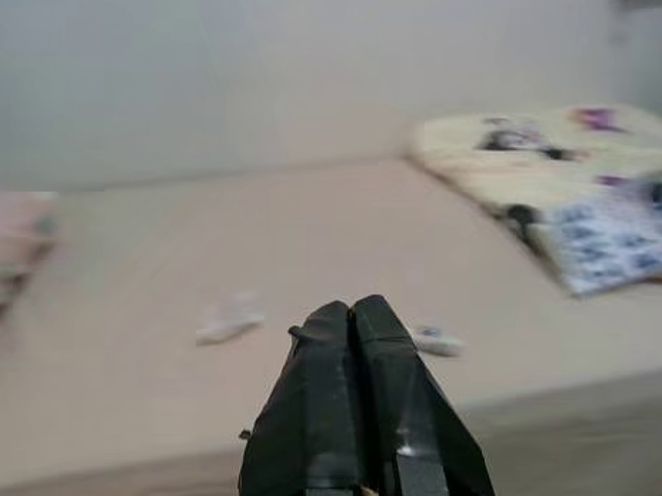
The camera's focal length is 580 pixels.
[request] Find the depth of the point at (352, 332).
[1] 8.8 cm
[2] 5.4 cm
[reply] 1
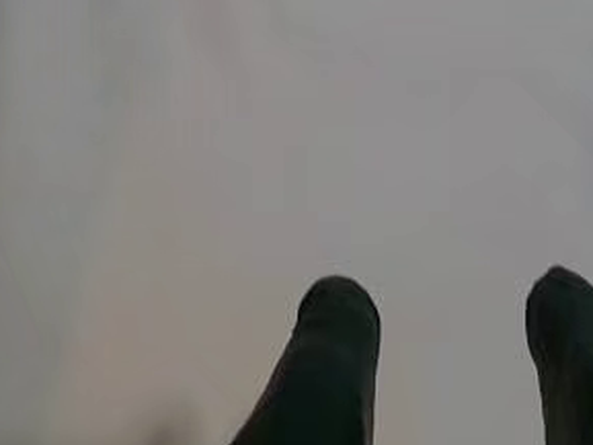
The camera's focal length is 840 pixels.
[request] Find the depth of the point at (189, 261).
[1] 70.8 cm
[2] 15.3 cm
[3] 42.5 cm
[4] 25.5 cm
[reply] 4
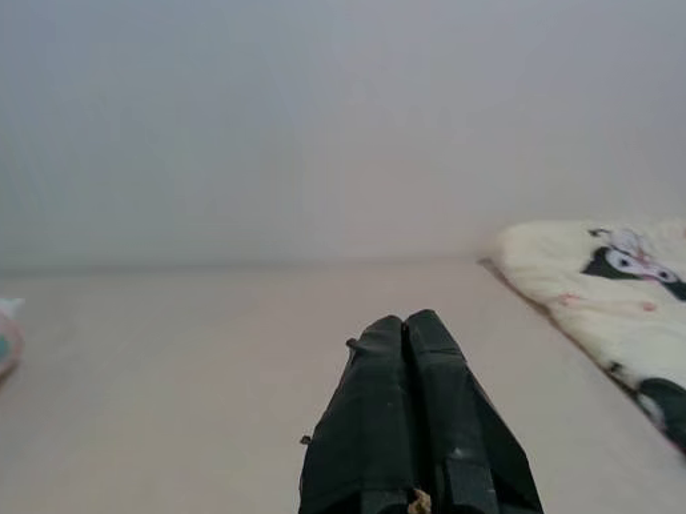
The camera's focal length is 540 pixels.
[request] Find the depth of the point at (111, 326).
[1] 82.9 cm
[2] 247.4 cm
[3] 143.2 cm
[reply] 1
